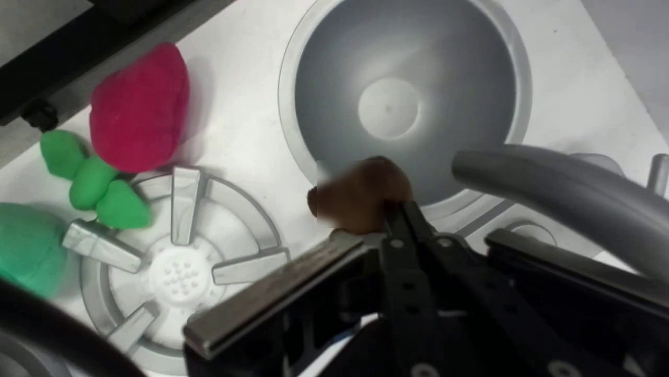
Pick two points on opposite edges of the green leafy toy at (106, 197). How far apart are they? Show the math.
Real span: about 8.8 cm
Edges: (40, 143), (143, 227)
Apparent span = sqrt((143 - 40)^2 + (227 - 143)^2) = 133 px
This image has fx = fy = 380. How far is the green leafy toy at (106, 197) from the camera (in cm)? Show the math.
Distance = focal length * real span / apparent span = 380 * 8.8 / 133 = 25.1 cm
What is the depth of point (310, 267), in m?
0.114
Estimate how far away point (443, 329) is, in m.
0.087
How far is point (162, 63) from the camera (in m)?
0.214
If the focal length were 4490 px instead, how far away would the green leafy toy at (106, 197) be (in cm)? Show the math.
Distance = focal length * real span / apparent span = 4490 * 8.8 / 133 = 297.1 cm
